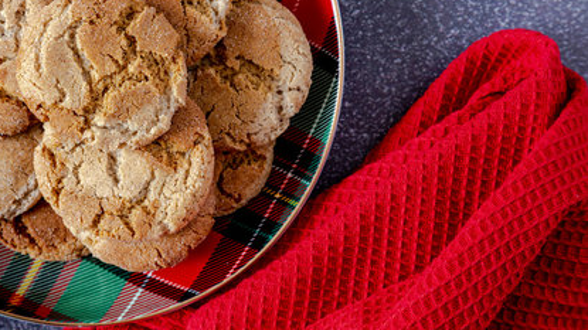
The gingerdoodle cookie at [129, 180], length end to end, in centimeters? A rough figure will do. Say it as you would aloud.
Seven centimetres.

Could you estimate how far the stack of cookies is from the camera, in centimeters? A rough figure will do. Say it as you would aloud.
Thirty-four centimetres.

